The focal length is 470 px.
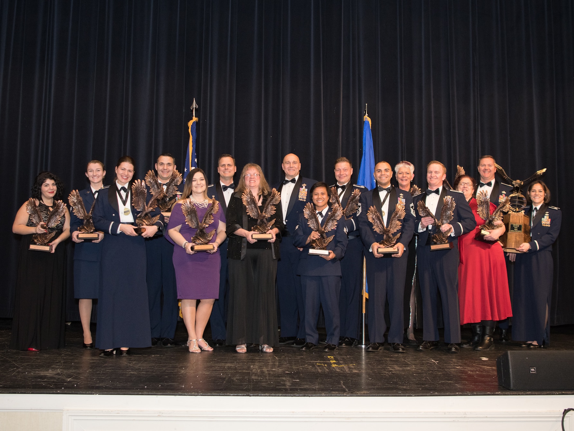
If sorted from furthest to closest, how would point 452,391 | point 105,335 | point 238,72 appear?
point 238,72
point 105,335
point 452,391

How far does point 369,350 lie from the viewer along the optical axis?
4.48 meters

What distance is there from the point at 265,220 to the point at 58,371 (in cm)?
201

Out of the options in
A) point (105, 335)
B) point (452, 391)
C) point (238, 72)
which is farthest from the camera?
point (238, 72)

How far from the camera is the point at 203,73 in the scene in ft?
22.4

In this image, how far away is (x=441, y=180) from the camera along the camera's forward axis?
184 inches

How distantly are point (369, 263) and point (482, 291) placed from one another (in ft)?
3.96

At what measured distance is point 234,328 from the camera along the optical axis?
437 cm

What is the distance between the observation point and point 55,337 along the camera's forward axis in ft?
15.0

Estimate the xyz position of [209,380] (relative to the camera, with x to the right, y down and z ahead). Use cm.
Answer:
(-54, 113, 327)

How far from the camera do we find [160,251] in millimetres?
4875

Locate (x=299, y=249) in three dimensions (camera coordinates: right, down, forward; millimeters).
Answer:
(130, 347, 4839)

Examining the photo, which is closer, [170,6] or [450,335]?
[450,335]

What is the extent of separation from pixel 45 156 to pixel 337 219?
4737 millimetres

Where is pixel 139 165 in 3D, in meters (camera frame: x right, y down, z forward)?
(-2.10, -0.71, 6.76)

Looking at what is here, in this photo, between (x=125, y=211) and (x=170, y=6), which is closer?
(x=125, y=211)

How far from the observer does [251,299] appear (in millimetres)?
4417

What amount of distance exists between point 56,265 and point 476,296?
4.21 meters

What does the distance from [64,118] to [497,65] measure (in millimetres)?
6453

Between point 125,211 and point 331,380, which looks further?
point 125,211

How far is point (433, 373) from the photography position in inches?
139

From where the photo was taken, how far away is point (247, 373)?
11.4ft

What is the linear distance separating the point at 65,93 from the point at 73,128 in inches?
21.3
